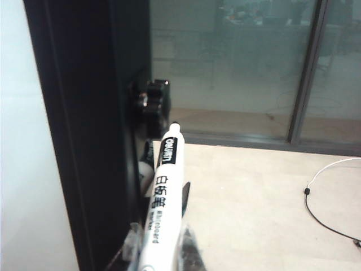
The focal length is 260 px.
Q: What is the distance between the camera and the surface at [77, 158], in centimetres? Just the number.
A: 9.1
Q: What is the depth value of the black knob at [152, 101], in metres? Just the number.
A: 0.090
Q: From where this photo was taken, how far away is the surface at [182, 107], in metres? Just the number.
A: 1.791
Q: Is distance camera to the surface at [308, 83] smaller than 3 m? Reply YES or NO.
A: YES
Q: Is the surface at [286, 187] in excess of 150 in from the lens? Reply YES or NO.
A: NO
